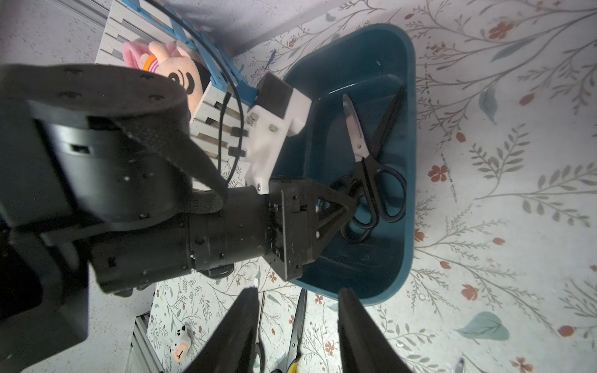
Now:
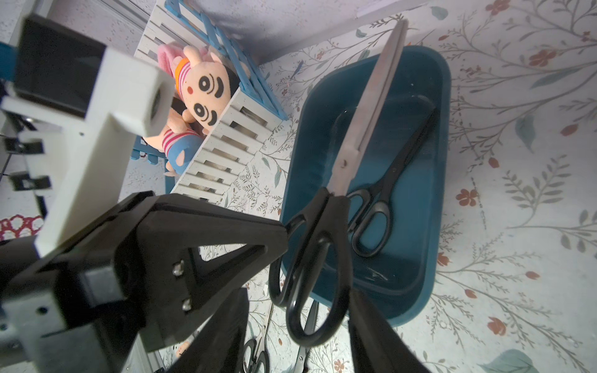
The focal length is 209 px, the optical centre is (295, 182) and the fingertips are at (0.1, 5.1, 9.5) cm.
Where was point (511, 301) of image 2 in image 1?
[481, 267]
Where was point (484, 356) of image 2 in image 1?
[459, 321]
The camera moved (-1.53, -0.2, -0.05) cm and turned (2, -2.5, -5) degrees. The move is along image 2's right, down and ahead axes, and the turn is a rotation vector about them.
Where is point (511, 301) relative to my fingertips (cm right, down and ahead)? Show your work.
Match in image 1: (481, 267)
Lens distortion: small
With the camera's turn undone = (481, 267) rotated by (-2, 2.5, 5) degrees = (492, 297)
Parallax in x = 492 − 511 = -19 px
Pixels from centre = 492 − 295 = 197 px
Depth = (focal length × move right − pixels from centre × move ahead) / parallax = (209 × (-1.53) − 197 × (-0.05)) / (-19) = (-319.77 − (-9.85)) / (-19) = -309.92 / (-19) = 16.3 cm
Right of the camera ≈ 16.9 cm
Down from the camera ≈ 8.7 cm
Offset = (right, down, depth) − fingertips = (16.9, 8.7, 16.3) − (0.1, 5.1, 9.5) = (16.8, 3.6, 6.8) cm
Between the fingers? no
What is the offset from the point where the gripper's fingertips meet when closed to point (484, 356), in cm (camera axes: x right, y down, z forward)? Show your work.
Match in image 1: (459, 321)
Lens distortion: small
With the camera's turn undone = (459, 321) rotated by (-2, 2.5, 5) degrees = (465, 352)
Parallax in x = 465 − 484 = -19 px
Pixels from centre = 465 − 295 = 170 px
Depth = (focal length × move right − pixels from centre × move ahead) / parallax = (209 × (-1.53) − 170 × (-0.05)) / (-19) = (-319.77 − (-8.5)) / (-19) = -311.27 / (-19) = 16.4 cm
Right of the camera ≈ 14.9 cm
Down from the camera ≈ 12.8 cm
Offset = (right, down, depth) − fingertips = (14.9, 12.8, 16.4) − (0.1, 5.1, 9.5) = (14.8, 7.7, 6.9) cm
Between the fingers? no
